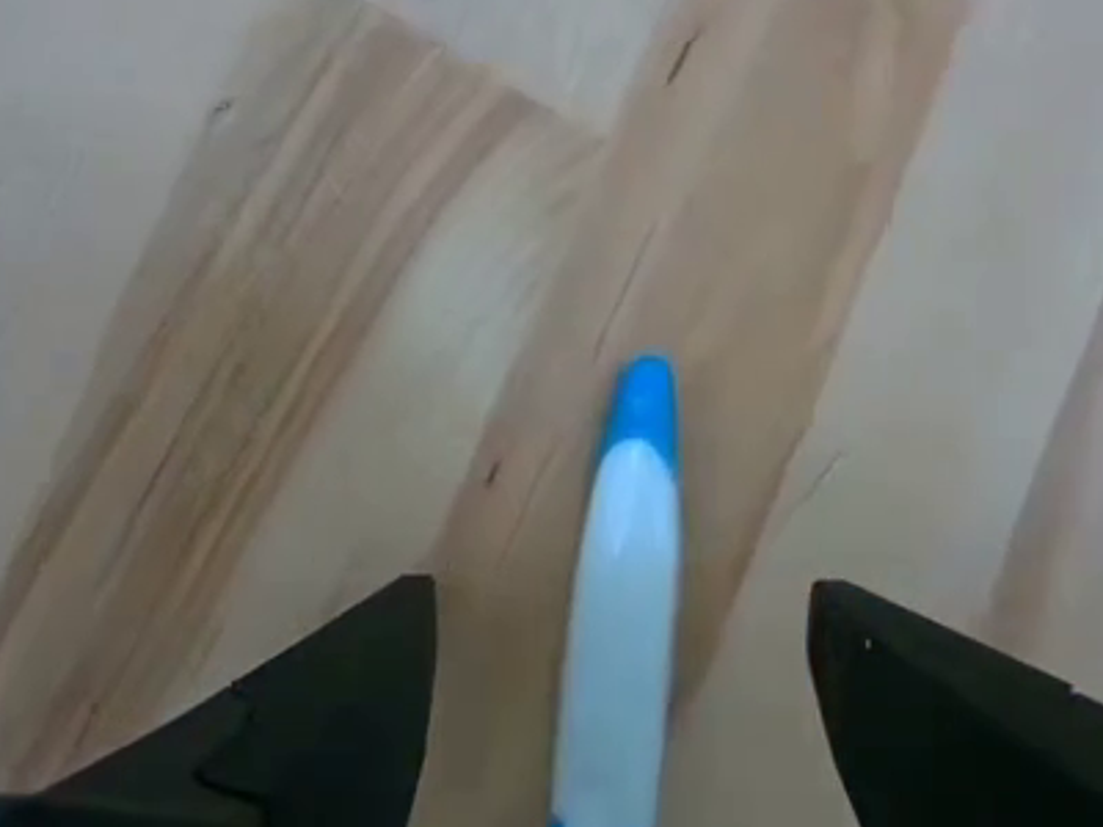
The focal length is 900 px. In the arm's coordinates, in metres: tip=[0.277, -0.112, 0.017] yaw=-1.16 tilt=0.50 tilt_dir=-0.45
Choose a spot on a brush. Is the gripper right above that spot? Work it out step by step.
Brush: pixel (624, 588)
Spot straight below the gripper: (604, 605)
Gap right in the picture ≈ 0.003 m
Gap up in the picture ≈ 0.002 m
Picture right, in the arm's axes = (cos(yaw), sin(yaw)) = (cos(-1.16), sin(-1.16)) = (0.399, -0.917)
Picture up, in the arm's axes = (-sin(yaw), cos(yaw)) = (0.917, 0.399)
Move = gap right · picture right + gap up · picture up = 0.003 · (0.399, -0.917) + 0.002 · (0.917, 0.399) = (0.003, -0.002) m
Target = tip + move = (0.277, -0.112) + (0.003, -0.002) = (0.280, -0.114) m
Distance to move = √(0.003² + (-0.002)²) = 0.004 m
Lined up (within 0.02 m)? 0.004 < 0.02, so yes
